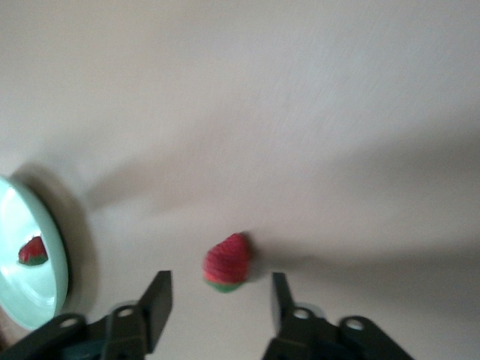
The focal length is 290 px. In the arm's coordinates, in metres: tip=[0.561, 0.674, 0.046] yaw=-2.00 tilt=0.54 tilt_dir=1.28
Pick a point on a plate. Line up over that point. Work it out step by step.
Plate: at (22, 293)
Spot straight below the gripper: (233, 277)
Error right in the image ≈ -0.342 m
Error up in the image ≈ -0.125 m
Image right, in the arm's axes = (cos(yaw), sin(yaw)) = (cos(-2.00), sin(-2.00)) = (-0.416, -0.909)
Image up, in the arm's axes = (-sin(yaw), cos(yaw)) = (0.909, -0.416)
Move = error right × image right + error up × image up = -0.342 × (-0.416, -0.909) + (-0.125) × (0.909, -0.416) = (0.029, 0.363) m
New position = tip + move = (0.561, 0.674) + (0.029, 0.363) = (0.590, 1.037) m
Distance to move = √(0.029² + 0.363²) = 0.364 m
Lined up before moving (within 0.02 m)? 0.364 ≥ 0.02, so no
